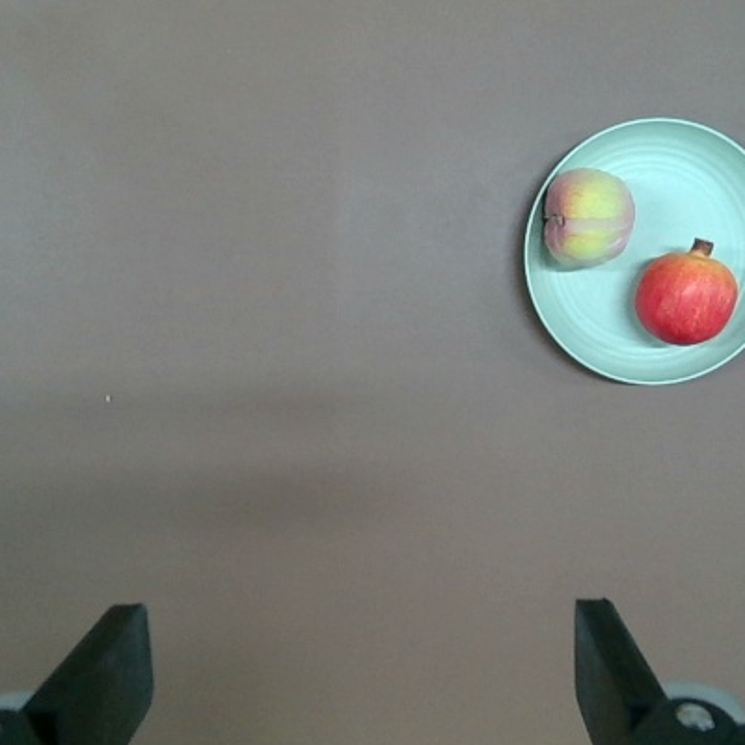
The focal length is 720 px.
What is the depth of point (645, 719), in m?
0.108
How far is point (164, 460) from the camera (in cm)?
65.4
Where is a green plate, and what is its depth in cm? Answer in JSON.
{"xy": [697, 185], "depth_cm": 62.9}
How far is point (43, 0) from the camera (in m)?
0.622
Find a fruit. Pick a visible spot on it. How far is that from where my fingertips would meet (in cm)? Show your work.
Where the fingertips would meet: at (363, 613), depth ≈ 16.4 cm
Fruit: at (686, 300), depth ≈ 57.8 cm
Ahead = object depth − fingertip depth = 57.8 − 16.4 = 41.4 cm
Right of the fingertips ≈ 23.2 cm
Down from the fingertips ≈ -10.0 cm
Distance = √(ahead² + right² + down²) = √(41.4² + 23.2² + (-10.0)²) = 48.5 cm
